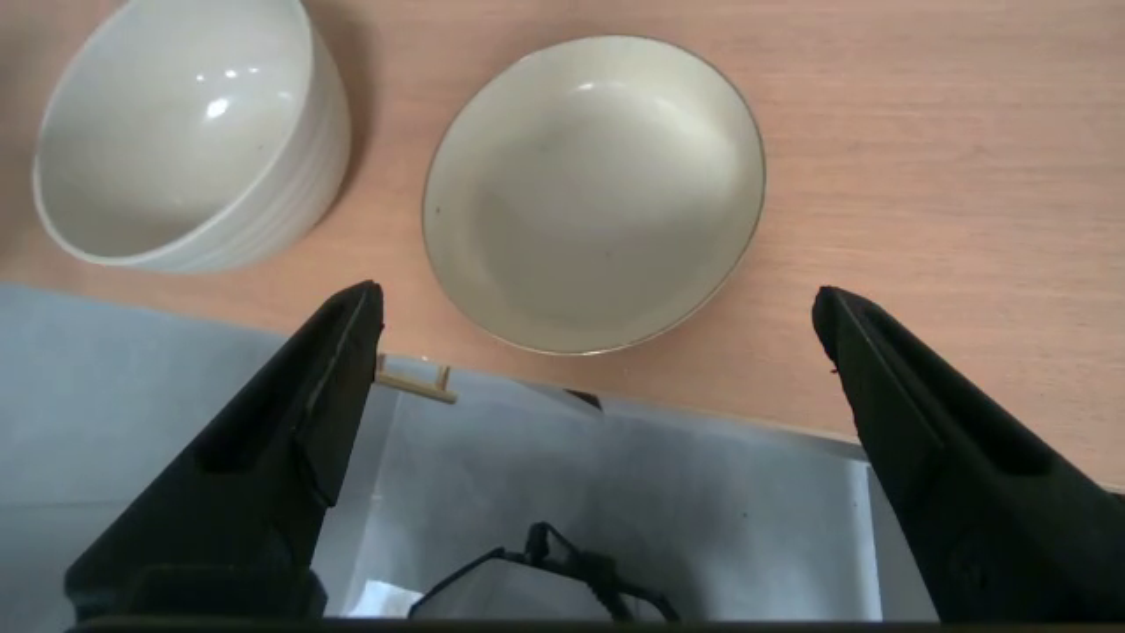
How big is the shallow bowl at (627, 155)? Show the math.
True size ≈ 14.5 cm
Endpoints: (479, 325), (709, 63)
Size in pixels = √((709 − 479)² + (325 − 63)²) = 349 px
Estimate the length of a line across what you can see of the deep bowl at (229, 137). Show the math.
True size ≈ 13.7 cm
Endpoints: (39, 137), (350, 137)
Size in pixels = 350 − 39 = 311 px
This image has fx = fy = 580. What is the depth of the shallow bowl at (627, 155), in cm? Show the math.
Distance from the camera = focal length × true size ÷ size in pixels = 580 × 14.5 ÷ 349 = 24.1 cm
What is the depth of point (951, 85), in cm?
24.5
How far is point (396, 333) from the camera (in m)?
0.27
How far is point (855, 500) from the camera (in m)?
0.87
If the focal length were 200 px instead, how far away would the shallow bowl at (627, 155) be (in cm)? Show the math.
Distance from the camera = focal length × true size ÷ size in pixels = 200 × 14.5 ÷ 349 = 8.3 cm
